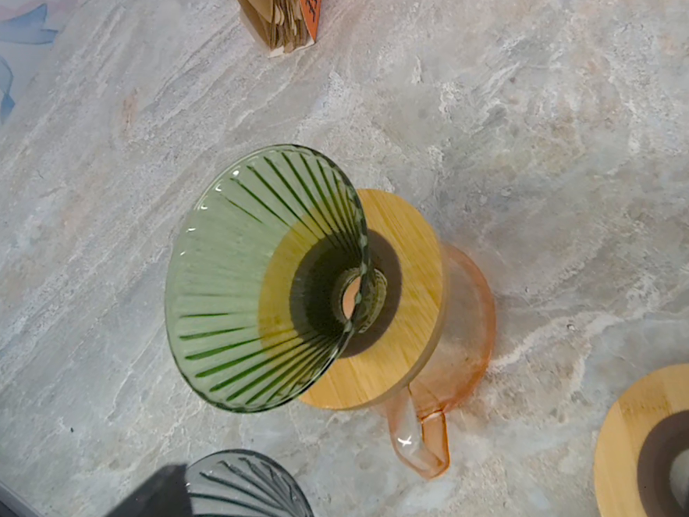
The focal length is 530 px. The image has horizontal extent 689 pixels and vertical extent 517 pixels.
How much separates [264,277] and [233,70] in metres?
0.322

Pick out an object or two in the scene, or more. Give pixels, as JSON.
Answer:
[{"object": "wooden ring", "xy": [630, 458]}, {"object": "orange carafe", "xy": [461, 311]}]

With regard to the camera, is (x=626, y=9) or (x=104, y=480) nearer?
(x=626, y=9)

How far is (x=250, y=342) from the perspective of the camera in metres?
0.235

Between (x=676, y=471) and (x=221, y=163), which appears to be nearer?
(x=676, y=471)

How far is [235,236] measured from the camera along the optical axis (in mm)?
242

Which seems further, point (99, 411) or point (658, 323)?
point (99, 411)

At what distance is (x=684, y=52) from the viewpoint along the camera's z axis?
11.77 inches

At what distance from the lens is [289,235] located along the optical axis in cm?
25.1

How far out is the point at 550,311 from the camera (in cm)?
30.3

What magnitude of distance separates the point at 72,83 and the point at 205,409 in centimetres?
42.0

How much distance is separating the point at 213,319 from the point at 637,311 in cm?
22.1

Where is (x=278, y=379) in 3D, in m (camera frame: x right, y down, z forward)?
(-0.023, 0.042, 0.217)

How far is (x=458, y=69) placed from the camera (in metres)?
0.386

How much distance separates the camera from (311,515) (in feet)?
1.097

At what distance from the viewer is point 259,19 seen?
0.470m

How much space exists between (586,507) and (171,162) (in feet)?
1.396

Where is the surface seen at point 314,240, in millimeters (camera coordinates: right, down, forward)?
(-13, -9, 256)
